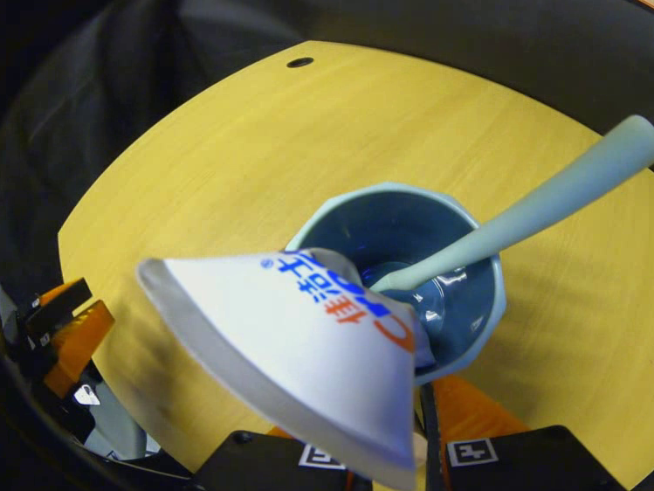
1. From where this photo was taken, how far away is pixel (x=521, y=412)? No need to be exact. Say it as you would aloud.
one hundred forty millimetres
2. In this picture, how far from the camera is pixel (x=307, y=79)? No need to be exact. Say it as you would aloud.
four hundred sixteen millimetres
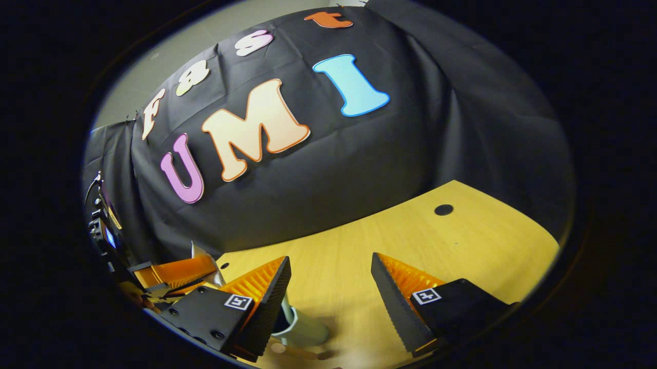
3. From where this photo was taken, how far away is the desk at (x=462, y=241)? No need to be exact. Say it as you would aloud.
two hundred nineteen millimetres
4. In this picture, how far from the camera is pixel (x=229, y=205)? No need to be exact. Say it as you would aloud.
five hundred eighty-seven millimetres
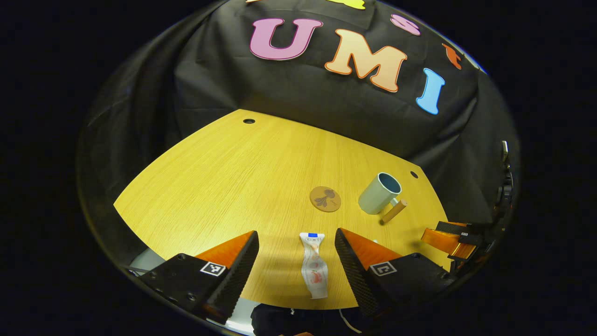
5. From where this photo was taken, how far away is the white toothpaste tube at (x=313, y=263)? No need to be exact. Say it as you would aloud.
two hundred ten millimetres
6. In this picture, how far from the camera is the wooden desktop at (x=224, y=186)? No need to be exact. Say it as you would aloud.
three hundred eleven millimetres
